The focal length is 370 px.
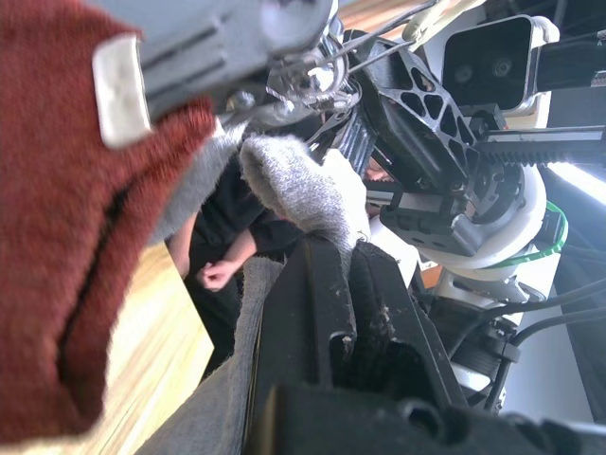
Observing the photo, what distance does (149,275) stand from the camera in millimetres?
470

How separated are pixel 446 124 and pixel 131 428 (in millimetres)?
382

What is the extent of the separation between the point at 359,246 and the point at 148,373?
0.39 metres

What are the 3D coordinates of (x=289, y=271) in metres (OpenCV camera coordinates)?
(-0.003, 0.009, 0.077)

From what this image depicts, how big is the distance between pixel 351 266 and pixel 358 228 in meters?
0.01

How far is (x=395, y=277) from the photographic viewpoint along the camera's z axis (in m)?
0.08

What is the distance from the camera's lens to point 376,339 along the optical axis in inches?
2.51

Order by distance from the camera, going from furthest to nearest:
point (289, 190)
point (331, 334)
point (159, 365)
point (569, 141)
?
point (159, 365) > point (569, 141) > point (289, 190) > point (331, 334)

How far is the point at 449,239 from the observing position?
144mm

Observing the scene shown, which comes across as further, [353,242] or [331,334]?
[353,242]

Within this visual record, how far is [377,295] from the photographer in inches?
2.78

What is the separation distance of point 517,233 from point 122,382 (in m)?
0.36

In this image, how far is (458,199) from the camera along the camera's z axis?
0.429ft

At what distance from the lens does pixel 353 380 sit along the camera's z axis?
66mm

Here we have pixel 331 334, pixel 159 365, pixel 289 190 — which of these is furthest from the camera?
pixel 159 365

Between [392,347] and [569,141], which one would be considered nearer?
[392,347]

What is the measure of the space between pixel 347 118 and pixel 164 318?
1.406 feet

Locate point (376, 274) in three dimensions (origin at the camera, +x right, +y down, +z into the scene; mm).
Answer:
(15, 10, 77)

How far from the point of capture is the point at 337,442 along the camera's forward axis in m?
0.05

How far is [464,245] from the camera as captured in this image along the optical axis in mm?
149

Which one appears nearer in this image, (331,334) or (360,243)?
(331,334)

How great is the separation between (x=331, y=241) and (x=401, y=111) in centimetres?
4.8

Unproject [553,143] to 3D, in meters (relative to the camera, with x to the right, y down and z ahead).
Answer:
(0.083, -0.027, 0.121)
